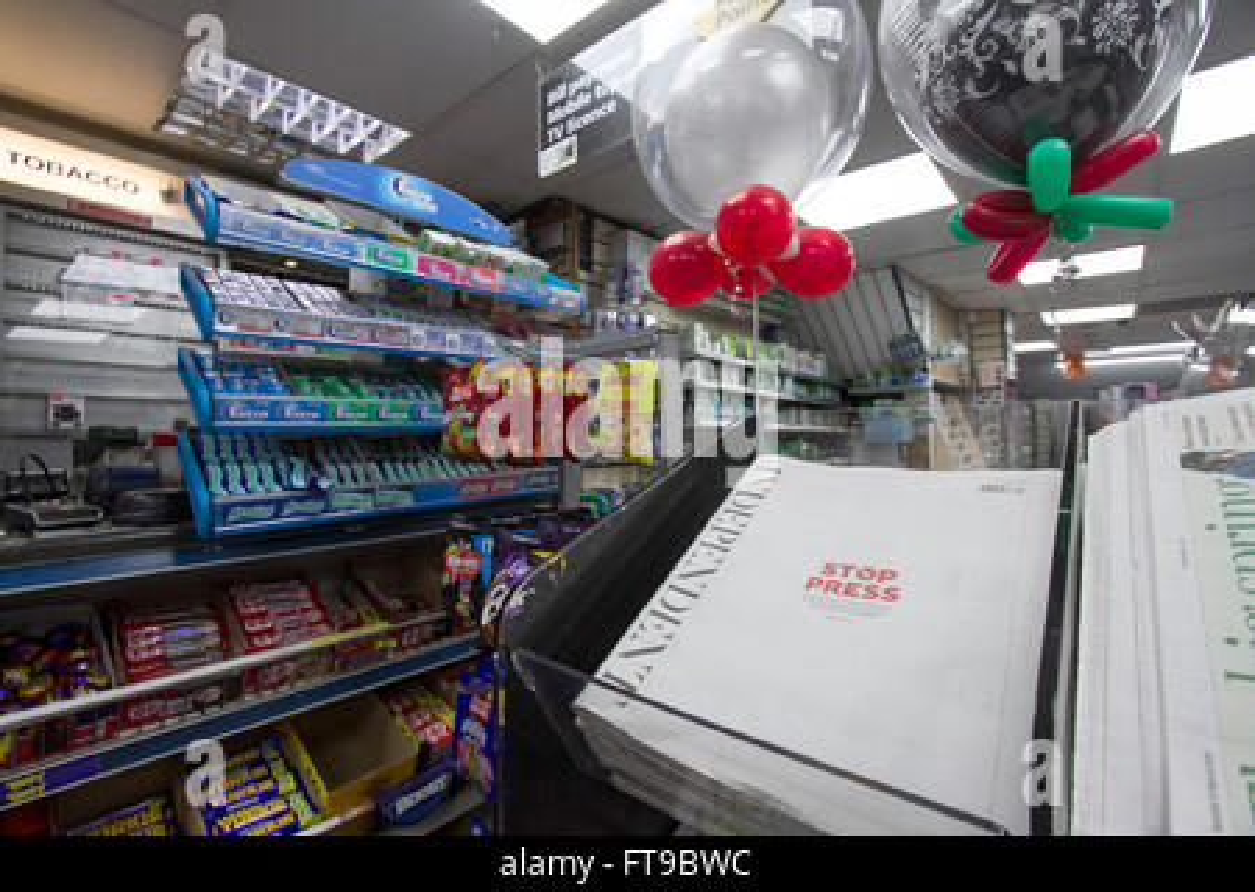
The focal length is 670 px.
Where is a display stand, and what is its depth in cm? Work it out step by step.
Position in the image: (612, 603)
Edges: (511, 681), (1069, 659)
Apparent size = sqrt((1069 - 511)**2 + (681 - 659)**2) = 558 px
Actual size ~ 42.3 cm
Distance from the camera = focal length * actual size / apparent size = 670 * 42.3 / 558 = 50.8 cm
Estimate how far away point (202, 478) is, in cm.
135.9
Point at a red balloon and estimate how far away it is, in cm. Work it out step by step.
Position in the image: (815, 263)
Edges: (785, 285), (849, 243)
Apparent size = sqrt((849 - 785)**2 + (285 - 243)**2) = 77 px
Actual size ~ 12.2 cm
Distance from the camera = focal length * actual size / apparent size = 670 * 12.2 / 77 = 106.2 cm
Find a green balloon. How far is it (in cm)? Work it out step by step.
Position in the image: (1119, 210)
Edges: (1063, 207), (1169, 213)
Apparent size = sqrt((1169 - 1063)**2 + (213 - 207)**2) = 106 px
Actual size ~ 12.8 cm
Distance from the camera = focal length * actual size / apparent size = 670 * 12.8 / 106 = 80.9 cm
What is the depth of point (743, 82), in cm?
104.2
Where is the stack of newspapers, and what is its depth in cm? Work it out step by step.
Position in the image: (838, 659)
Edges: (598, 754), (1050, 570)
Apparent size = sqrt((1050 - 598)**2 + (754 - 570)**2) = 488 px
Actual size ~ 32.0 cm
Distance from the camera = focal length * actual size / apparent size = 670 * 32.0 / 488 = 43.9 cm
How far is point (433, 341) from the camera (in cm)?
166.7
